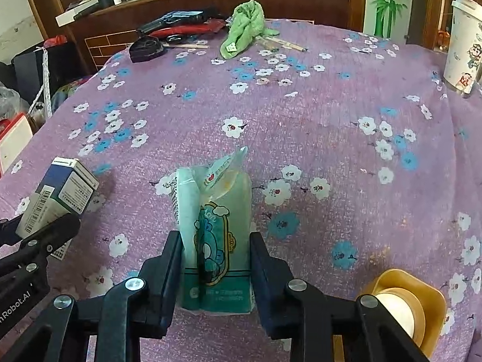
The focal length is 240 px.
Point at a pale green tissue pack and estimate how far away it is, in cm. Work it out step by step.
Position in the image: (211, 197)
Endpoints: (179, 231), (249, 230)
Size in pixels = √((249 − 179)² + (231 − 230)²) = 70 px
Real size ≈ 3.2 cm
Depth = focal length × real size / size in pixels = 240 × 3.2 / 70 = 11.0 cm
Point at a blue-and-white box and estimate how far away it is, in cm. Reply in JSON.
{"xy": [66, 188], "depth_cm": 16.1}
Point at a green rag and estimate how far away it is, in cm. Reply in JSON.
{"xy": [248, 20], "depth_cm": 36.8}
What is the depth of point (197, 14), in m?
0.397
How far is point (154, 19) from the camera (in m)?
0.687
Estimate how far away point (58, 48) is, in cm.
86.6
